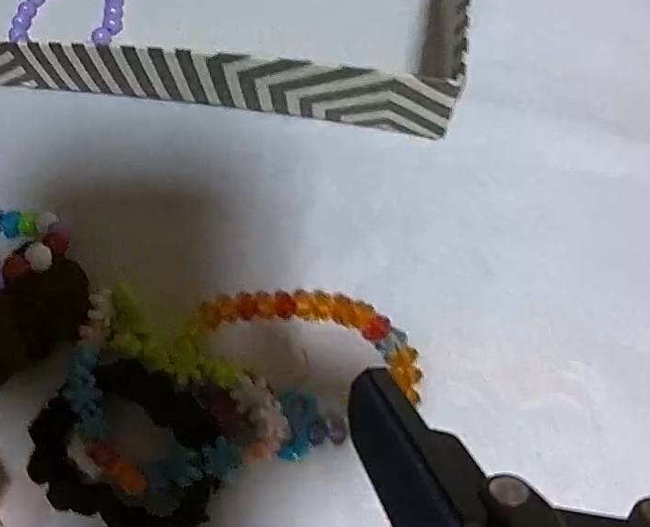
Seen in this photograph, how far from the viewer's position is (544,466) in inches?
7.08

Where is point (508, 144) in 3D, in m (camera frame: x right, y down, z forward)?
(0.077, -0.046, 0.221)

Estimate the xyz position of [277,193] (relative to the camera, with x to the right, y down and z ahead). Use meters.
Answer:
(-0.018, -0.026, 0.212)

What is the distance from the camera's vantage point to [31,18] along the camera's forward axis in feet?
0.797

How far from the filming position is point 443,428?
0.184m

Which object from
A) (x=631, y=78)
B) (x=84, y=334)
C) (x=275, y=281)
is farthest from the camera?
(x=631, y=78)

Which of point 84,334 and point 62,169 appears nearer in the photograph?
point 84,334

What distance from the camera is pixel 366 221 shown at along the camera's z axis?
0.684 ft

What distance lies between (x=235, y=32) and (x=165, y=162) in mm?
72

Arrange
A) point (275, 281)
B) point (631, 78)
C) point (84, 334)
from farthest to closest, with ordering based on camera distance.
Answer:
point (631, 78)
point (275, 281)
point (84, 334)

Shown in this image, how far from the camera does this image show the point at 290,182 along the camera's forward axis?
0.213 metres

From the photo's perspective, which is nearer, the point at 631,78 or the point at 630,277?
the point at 630,277

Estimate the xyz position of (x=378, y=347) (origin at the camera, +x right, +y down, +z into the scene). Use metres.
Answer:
(0.019, 0.028, 0.192)

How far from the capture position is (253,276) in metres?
0.200

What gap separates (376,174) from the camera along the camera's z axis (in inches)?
8.46

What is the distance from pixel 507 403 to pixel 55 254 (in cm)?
16.8

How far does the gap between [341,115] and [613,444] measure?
6.37 inches

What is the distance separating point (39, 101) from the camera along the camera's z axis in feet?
0.745

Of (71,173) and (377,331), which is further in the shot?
(71,173)

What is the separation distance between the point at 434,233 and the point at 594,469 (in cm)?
10.6

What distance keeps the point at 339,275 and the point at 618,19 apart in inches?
8.01

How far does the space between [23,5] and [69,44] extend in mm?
87

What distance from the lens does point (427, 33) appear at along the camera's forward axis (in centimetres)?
23.7
